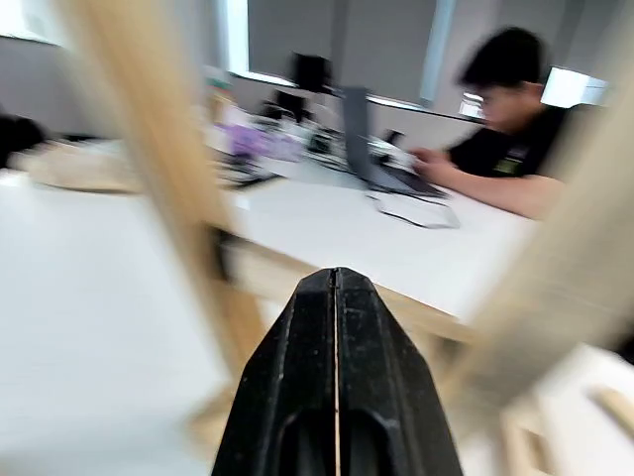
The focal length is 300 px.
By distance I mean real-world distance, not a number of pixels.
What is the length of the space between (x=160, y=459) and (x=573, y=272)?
226 mm

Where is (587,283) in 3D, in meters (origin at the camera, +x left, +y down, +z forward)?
(-0.079, 0.008, 0.091)

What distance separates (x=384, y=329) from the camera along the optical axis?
66 millimetres

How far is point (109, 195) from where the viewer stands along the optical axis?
19.65 inches

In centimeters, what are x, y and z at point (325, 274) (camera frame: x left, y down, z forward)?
(0.1, 0.5, 9.1)

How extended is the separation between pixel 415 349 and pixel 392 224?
56.5 centimetres

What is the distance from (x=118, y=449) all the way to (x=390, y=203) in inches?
26.48

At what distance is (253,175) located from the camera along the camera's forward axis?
29.18 inches

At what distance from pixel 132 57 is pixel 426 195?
83.7 centimetres

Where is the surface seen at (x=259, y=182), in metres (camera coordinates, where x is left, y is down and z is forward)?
(0.160, -0.173, 0.698)

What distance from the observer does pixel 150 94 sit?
0.335 ft

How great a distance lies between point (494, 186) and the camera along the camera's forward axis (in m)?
0.86

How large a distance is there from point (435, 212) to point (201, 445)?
68.1 centimetres

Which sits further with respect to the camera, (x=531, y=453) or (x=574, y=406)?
(x=574, y=406)

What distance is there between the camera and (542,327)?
0.10m

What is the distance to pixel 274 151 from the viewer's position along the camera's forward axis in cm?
96.4

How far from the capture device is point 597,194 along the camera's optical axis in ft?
0.27

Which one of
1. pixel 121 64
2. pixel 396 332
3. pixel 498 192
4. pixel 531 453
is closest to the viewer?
pixel 396 332

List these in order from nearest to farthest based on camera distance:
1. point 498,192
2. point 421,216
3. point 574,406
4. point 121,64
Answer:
point 121,64
point 574,406
point 421,216
point 498,192

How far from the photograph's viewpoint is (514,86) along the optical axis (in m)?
0.87

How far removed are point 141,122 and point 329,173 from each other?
2.765 feet

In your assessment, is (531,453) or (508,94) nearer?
(531,453)

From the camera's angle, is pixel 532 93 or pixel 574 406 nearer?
pixel 574 406
